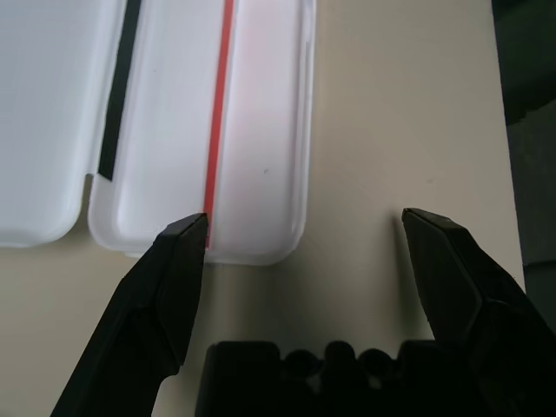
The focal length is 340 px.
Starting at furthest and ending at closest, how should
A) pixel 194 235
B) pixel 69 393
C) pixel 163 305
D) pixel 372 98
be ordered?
pixel 372 98, pixel 194 235, pixel 163 305, pixel 69 393

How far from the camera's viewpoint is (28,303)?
13.7 cm

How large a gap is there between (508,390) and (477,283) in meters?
0.021

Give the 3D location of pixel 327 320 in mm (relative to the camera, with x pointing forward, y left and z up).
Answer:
(125, -18, -40)

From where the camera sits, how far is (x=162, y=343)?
85 millimetres

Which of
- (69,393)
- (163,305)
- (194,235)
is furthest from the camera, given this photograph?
(194,235)

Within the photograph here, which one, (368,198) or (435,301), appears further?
(368,198)

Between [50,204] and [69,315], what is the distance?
44mm

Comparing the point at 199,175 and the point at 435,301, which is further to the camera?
the point at 199,175

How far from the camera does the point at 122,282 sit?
0.276 feet

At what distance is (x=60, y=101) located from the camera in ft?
0.450

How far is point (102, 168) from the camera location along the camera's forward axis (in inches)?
5.63

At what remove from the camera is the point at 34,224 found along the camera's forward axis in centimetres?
12.8

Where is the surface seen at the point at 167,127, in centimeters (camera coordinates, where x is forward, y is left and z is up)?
(14.7, 4.7, 3.5)

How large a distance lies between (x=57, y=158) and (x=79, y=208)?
0.021 metres

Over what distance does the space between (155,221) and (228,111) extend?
5.5 cm

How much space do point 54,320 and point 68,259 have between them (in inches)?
0.95

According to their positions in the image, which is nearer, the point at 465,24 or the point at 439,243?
the point at 439,243

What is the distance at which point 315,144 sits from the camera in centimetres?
13.9

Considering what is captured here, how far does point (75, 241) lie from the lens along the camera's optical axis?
14.1 cm

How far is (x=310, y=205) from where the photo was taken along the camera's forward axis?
134 mm

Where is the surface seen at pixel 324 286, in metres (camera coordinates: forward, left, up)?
(0.127, -0.017, -0.029)

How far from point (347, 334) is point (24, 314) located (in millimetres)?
127
